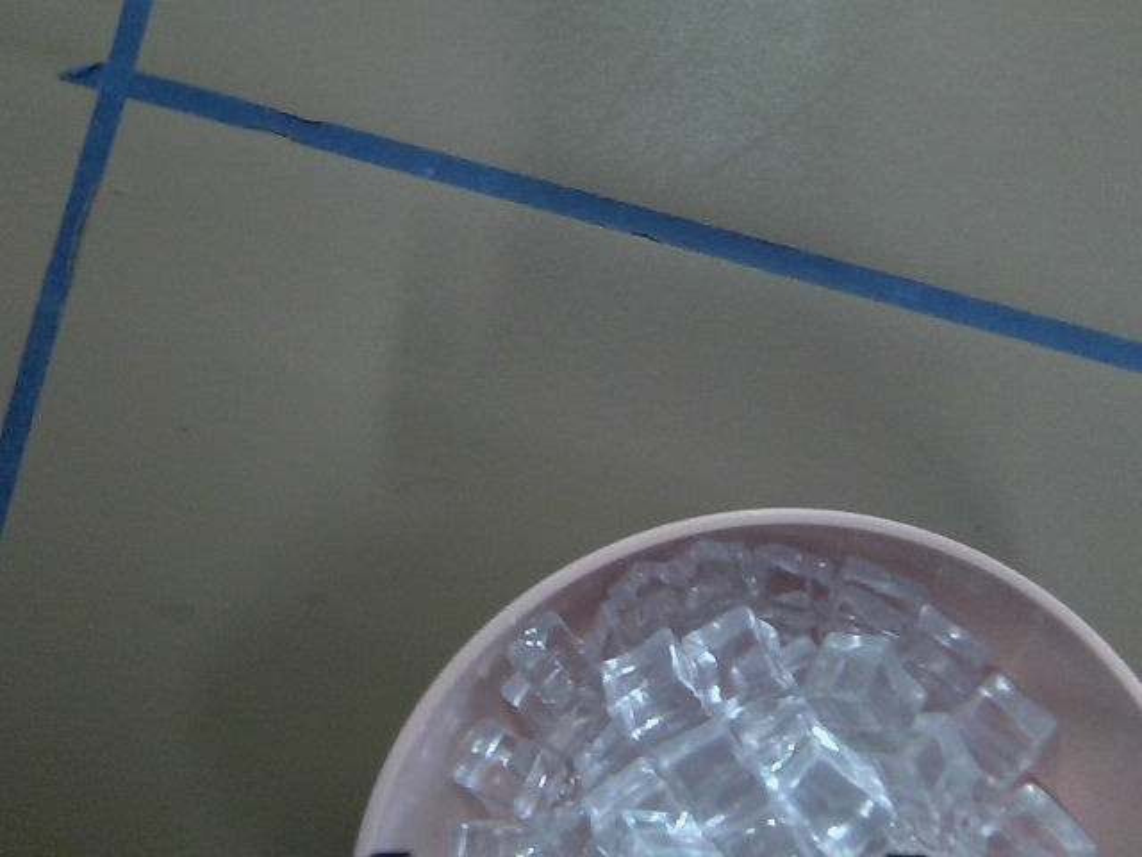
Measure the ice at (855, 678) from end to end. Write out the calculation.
True size ≈ 3.4 cm
Opposite edges: (828, 638), (900, 744)
Size in pixels = √((900 - 828)² + (744 - 638)²) = 128 px
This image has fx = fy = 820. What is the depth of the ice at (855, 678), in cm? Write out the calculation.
Depth = focal length · true size / size in pixels = 820 · 3.4 / 128 = 21.8 cm
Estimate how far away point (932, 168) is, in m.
0.284
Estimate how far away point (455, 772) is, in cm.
23.9
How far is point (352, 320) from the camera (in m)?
0.286
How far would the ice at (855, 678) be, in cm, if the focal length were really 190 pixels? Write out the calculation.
Depth = focal length · true size / size in pixels = 190 · 3.4 / 128 = 5.0 cm
